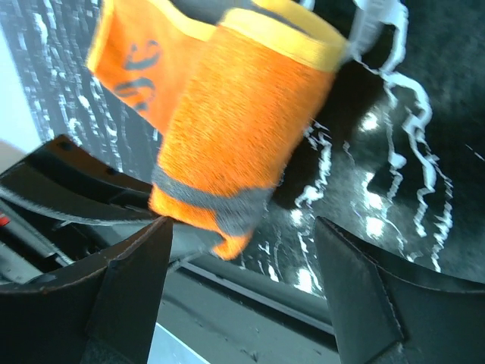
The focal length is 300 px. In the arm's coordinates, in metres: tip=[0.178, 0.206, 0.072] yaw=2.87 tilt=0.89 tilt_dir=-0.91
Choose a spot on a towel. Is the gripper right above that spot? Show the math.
Towel: pixel (233, 113)
Where the gripper would land: (309, 189)
Error right in the picture ≈ -0.007 m
Error up in the picture ≈ 0.053 m
Picture right, in the arm's axes = (cos(yaw), sin(yaw)) = (cos(2.87), sin(2.87)) = (-0.963, 0.268)
Picture up, in the arm's axes = (-sin(yaw), cos(yaw)) = (-0.268, -0.963)
Move = error right · picture right + error up · picture up = -0.007 · (-0.963, 0.268) + 0.053 · (-0.268, -0.963) = (-0.007, -0.053) m
Goal = tip + move = (0.178, 0.206) + (-0.007, -0.053) = (0.171, 0.153) m
Length of the move = √((-0.007)² + (-0.053)²) = 0.053 m
Lined up (within 0.02 m)? 0.053 ≥ 0.02, so no
